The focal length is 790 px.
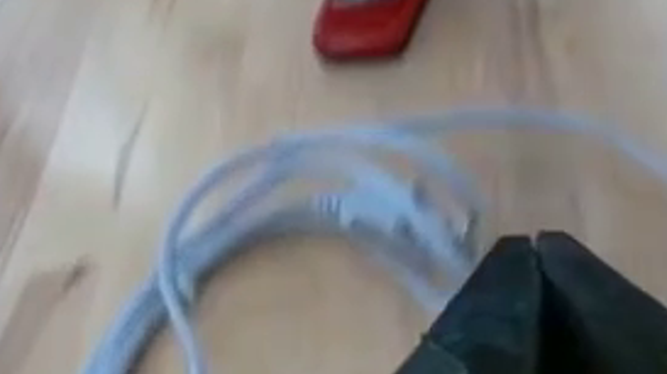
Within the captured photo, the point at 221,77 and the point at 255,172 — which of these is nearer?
the point at 255,172

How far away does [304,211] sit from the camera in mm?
260

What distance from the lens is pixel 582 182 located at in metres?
0.232

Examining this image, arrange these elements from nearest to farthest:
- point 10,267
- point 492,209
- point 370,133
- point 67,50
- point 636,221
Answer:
1. point 636,221
2. point 492,209
3. point 370,133
4. point 10,267
5. point 67,50

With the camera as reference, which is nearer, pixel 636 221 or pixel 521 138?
pixel 636 221

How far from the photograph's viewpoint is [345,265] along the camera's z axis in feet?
0.831

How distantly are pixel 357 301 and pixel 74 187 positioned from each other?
15.1cm

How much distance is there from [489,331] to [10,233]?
0.299 meters

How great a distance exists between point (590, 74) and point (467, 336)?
201mm

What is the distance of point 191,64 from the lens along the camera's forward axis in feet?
1.175

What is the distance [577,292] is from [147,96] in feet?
0.982

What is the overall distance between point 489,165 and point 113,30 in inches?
8.97

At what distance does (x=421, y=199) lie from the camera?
0.810ft

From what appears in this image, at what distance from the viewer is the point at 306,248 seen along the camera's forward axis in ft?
0.869

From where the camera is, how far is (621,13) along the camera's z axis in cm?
26.5

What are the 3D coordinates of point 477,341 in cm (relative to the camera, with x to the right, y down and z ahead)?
(1.3, 1.4, 7.3)

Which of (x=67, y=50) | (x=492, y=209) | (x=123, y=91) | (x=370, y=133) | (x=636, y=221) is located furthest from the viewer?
(x=67, y=50)

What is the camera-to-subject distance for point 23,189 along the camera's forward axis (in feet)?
1.161

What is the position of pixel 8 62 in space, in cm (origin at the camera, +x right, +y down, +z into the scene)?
(-16.0, -6.3, 42.7)

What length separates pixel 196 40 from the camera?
369 millimetres

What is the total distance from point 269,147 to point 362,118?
0.121ft

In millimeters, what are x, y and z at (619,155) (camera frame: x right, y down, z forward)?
(87, -9, 231)

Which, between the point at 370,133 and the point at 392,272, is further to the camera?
the point at 370,133
